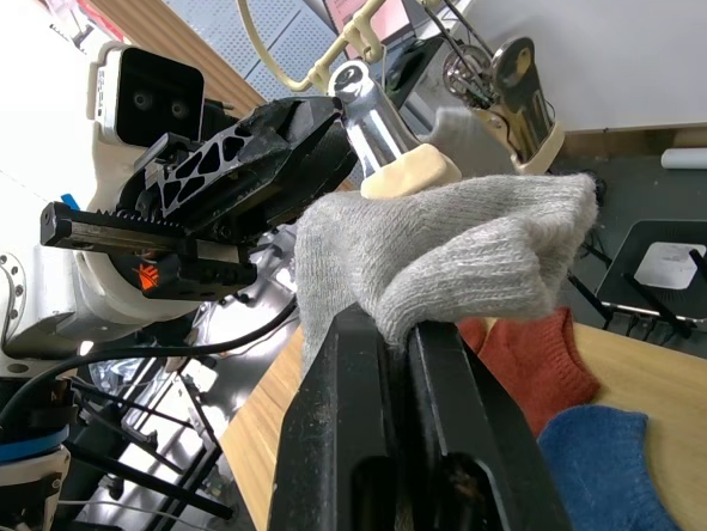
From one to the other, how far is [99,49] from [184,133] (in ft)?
0.14

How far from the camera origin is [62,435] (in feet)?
0.81

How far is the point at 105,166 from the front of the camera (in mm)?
178

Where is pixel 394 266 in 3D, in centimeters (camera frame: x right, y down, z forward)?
(0.7, 0.0, 8.3)

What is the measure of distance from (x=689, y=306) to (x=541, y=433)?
755 millimetres

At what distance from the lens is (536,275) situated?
7.3 centimetres

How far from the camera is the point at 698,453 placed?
9.39 inches

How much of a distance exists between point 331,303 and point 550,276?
0.05m

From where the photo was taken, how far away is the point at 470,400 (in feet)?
0.21

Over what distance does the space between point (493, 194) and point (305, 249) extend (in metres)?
0.05

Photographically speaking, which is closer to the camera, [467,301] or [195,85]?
[467,301]

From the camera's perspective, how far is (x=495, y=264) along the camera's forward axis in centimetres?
7.3

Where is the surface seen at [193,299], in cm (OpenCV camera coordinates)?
(-6.0, 1.3, 17.3)

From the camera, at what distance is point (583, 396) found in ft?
0.97

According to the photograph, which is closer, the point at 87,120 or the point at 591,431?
the point at 87,120

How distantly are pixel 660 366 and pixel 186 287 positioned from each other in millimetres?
271

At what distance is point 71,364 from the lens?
218 millimetres

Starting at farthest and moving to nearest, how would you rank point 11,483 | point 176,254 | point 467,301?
point 11,483, point 176,254, point 467,301

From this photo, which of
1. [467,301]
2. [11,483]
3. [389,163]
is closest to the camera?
[467,301]

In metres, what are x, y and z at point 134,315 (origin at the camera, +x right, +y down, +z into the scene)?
(-0.090, 0.020, 0.189)

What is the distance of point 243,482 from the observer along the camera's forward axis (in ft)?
1.63

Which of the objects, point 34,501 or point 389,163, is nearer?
point 389,163

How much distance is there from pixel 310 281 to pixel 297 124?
0.149 ft
